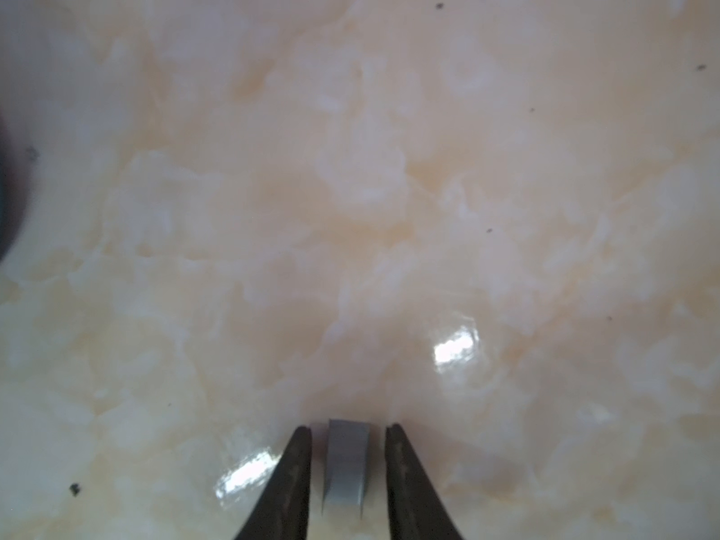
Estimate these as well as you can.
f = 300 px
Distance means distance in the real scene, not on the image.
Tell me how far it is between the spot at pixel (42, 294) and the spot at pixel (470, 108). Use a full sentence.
The distance from the spot at pixel (42, 294) to the spot at pixel (470, 108) is 5.5 inches.
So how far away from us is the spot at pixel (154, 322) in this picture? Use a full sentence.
The camera sees the spot at pixel (154, 322) at a depth of 3.6 inches.
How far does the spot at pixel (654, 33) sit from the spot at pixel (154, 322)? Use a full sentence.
In the real scene, the spot at pixel (154, 322) and the spot at pixel (654, 33) are separated by 6.5 inches, point to point.
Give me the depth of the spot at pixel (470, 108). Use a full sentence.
Judging by eye, the spot at pixel (470, 108) is 3.5 inches from the camera.
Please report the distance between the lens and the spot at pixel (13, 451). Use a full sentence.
Measured from the camera, the spot at pixel (13, 451) is 3.7 inches away.
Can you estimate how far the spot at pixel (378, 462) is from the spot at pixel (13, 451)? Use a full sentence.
A string stretched from the spot at pixel (13, 451) to the spot at pixel (378, 462) would measure 4.8 inches.
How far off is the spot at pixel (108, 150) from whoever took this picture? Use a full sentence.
The depth of the spot at pixel (108, 150) is 3.4 inches.
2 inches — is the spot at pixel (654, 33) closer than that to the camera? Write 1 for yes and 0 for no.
0
